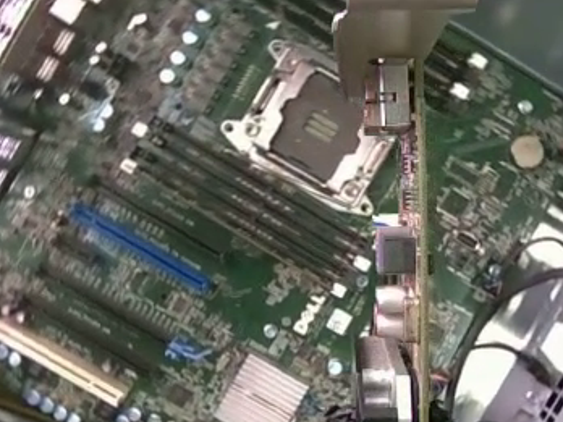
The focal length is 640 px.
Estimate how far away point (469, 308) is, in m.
0.387
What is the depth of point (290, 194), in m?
0.380
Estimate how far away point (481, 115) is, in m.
0.384
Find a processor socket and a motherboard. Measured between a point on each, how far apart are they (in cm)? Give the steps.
Processor socket: pixel (300, 130), depth ≈ 37.8 cm
Motherboard: pixel (162, 286), depth ≈ 38.1 cm
Gap in the image plane ≈ 12.5 cm
Depth gap = 38.1 - 37.8 = 0.3 cm
Straight-line distance = sqrt(gap in the image plane^2 + depth gap^2) = sqrt(12.5^2 + 0.3^2) = 12.5 cm
